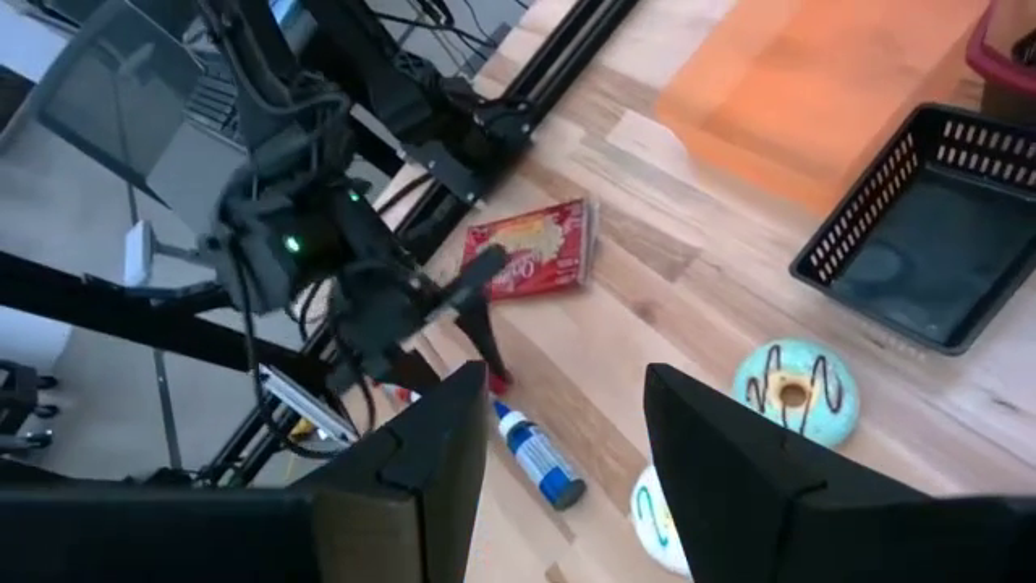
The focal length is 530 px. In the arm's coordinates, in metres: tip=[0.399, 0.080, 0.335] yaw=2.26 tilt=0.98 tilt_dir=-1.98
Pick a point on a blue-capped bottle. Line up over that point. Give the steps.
Blue-capped bottle: pixel (547, 470)
Spot straight below the gripper: (814, 511)
Offset right in the image: about -0.192 m
Offset up in the image: about 0.039 m
Image right, in the arm's axes = (cos(yaw), sin(yaw)) = (cos(2.26), sin(2.26)) = (-0.636, 0.772)
Image up, in the arm's axes = (-sin(yaw), cos(yaw)) = (-0.772, -0.636)
Move = offset right * image right + offset up * image up = -0.192 * (-0.636, 0.772) + 0.039 * (-0.772, -0.636) = (0.092, -0.173) m
Goal = tip + move = (0.399, 0.080) + (0.092, -0.173) = (0.491, -0.093) m
Distance to move = sqrt(0.092^2 + (-0.173)^2) = 0.196 m
Lined up before the move (within 0.02 m)? 0.196 >= 0.02, so no
